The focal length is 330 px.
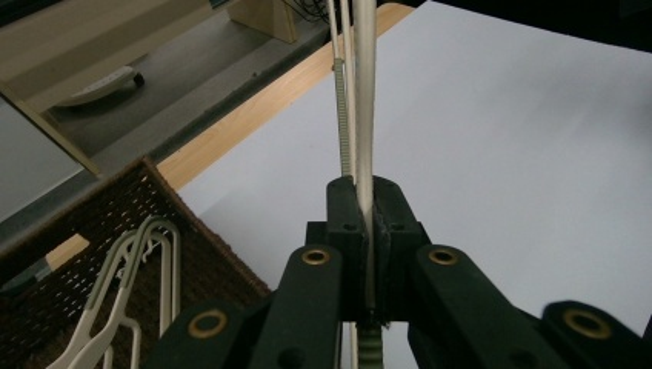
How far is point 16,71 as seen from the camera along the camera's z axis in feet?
3.517

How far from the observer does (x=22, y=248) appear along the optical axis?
0.965 feet

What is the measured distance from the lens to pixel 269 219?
414 millimetres

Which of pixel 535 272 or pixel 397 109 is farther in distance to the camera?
pixel 397 109

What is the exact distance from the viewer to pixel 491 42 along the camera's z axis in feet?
1.869

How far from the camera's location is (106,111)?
65.32 inches

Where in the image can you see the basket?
(214, 254)

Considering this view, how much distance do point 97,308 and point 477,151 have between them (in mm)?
446

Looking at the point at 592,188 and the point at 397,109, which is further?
the point at 397,109

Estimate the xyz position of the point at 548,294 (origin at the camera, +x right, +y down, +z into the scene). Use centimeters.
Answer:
(21.3, 10.5, 31.7)

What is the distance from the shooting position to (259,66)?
5.589 feet

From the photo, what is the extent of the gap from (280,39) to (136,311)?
1759 millimetres

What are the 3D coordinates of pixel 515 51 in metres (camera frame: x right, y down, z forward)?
(0.311, -0.219, 0.545)

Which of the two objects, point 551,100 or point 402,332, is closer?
point 402,332

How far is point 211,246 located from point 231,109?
1252 mm

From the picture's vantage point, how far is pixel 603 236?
34.4cm

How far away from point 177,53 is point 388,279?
7.124ft

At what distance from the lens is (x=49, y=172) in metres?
1.237
